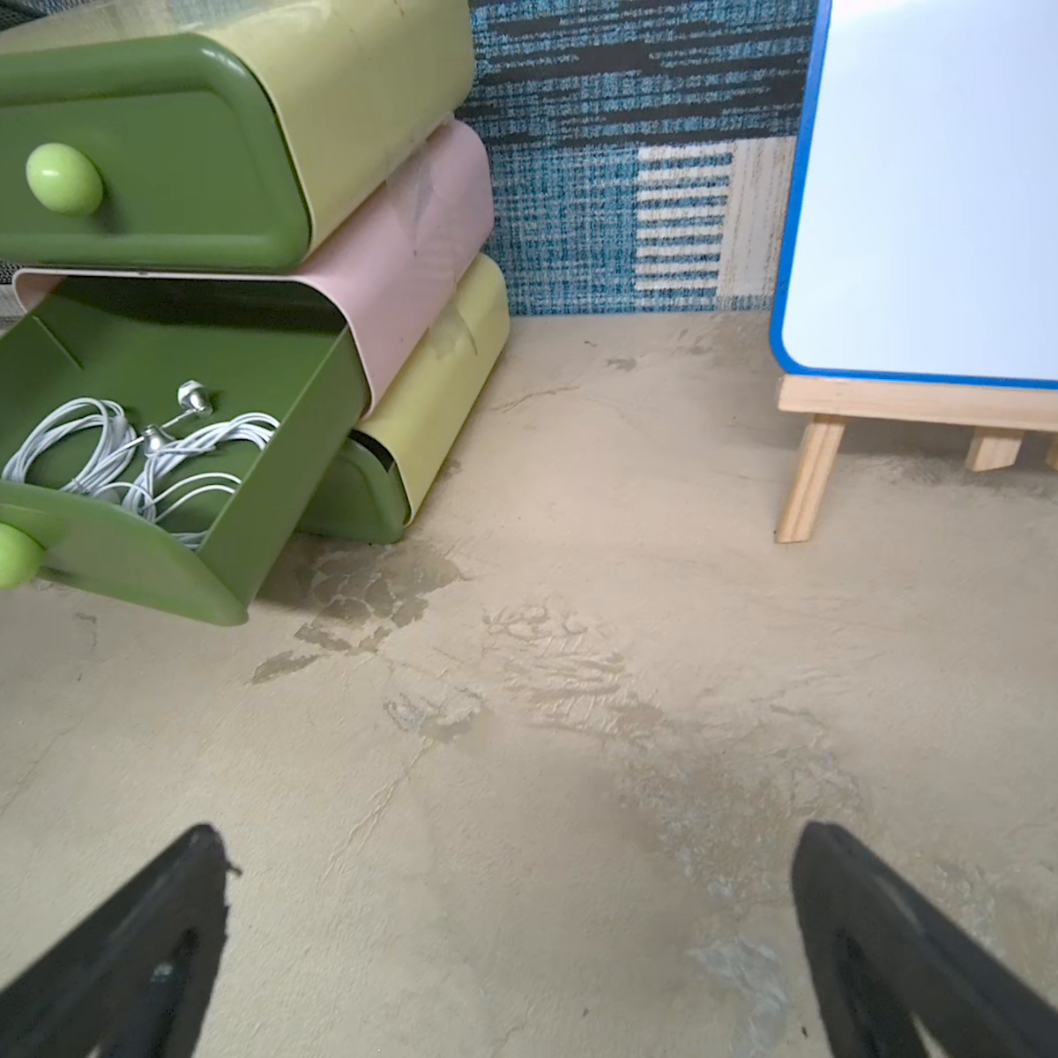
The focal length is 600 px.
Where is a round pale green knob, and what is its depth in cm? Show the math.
Location: (67, 185)
Edges: (41, 203), (86, 158)
Span in pixels = √((86 - 41)² + (203 - 158)²) = 64 px
Physical span ≈ 2.5 cm
Distance = focal length · physical span / span in pixels = 600 · 2.5 / 64 = 23.4 cm
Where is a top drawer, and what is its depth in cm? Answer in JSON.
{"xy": [137, 134], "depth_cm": 22.7}
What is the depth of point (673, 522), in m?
0.339
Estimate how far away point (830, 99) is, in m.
0.236
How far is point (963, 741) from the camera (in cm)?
24.3
